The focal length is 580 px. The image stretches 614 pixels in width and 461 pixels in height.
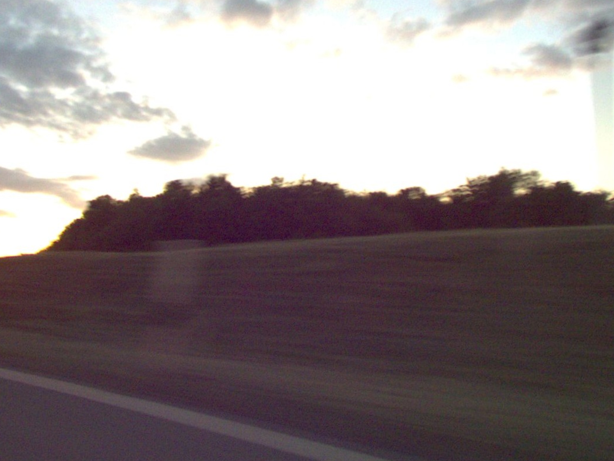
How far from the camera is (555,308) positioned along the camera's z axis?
8.47 meters

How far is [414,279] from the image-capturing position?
10241mm

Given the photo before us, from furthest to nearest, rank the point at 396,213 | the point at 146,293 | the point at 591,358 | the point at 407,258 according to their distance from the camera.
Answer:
1. the point at 396,213
2. the point at 146,293
3. the point at 407,258
4. the point at 591,358

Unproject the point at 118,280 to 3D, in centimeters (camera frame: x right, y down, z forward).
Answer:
(-427, 110, 1276)

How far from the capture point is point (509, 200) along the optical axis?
8105 centimetres

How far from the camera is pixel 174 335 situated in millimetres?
9704

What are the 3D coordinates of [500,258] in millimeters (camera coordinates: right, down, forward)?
(3252, 478, 10291)

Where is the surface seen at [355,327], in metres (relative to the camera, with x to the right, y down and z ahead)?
(0.71, 1.43, 8.90)

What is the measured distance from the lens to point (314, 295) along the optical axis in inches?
406

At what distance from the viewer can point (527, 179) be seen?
83.2m

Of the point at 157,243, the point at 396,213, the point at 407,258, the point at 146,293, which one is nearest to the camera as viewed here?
the point at 407,258

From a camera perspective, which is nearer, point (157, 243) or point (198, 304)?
point (198, 304)

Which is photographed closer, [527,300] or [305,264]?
[527,300]

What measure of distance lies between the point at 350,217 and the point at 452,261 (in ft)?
215

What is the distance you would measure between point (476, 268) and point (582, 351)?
3.04 meters

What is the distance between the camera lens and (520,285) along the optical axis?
930 centimetres

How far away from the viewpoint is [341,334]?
878 cm

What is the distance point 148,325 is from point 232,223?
6438 cm

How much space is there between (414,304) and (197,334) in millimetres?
3554

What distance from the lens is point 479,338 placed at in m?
8.06

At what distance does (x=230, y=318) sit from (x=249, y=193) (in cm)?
6720

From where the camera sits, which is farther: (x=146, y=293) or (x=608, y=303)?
(x=146, y=293)

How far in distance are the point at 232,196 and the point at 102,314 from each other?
218 ft
